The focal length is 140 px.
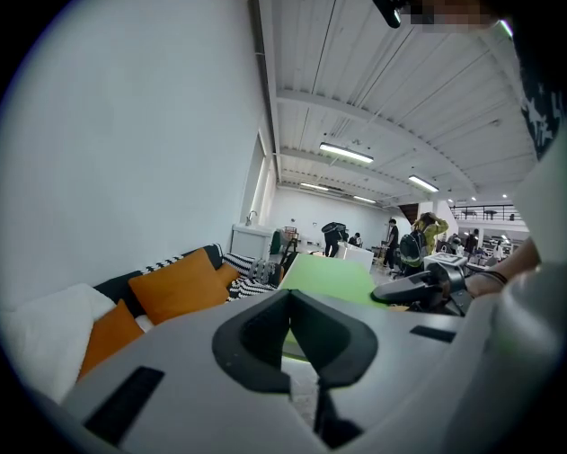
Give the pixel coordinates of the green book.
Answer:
[333, 276]

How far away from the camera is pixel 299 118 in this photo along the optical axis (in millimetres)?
2143

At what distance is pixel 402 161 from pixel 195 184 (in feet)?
13.557

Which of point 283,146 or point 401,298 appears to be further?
point 283,146

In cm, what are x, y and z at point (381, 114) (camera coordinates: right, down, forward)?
(155.2, -179.9, 148.2)

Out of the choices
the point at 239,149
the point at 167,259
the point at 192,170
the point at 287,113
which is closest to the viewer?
the point at 167,259

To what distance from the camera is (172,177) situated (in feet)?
1.933

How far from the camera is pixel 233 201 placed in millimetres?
1534

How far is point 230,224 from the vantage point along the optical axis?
158.2 cm

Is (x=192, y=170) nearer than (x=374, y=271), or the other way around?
(x=192, y=170)

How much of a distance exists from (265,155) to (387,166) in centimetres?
338.5

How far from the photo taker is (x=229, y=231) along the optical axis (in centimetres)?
158.7

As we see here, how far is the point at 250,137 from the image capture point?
1.603 meters

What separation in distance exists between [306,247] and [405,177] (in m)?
3.998

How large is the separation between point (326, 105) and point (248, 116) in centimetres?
113.6

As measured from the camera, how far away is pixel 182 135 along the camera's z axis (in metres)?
0.559

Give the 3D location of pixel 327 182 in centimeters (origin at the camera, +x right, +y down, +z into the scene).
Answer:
(153.5, -154.4, 447.0)

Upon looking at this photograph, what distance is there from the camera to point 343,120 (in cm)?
192.0
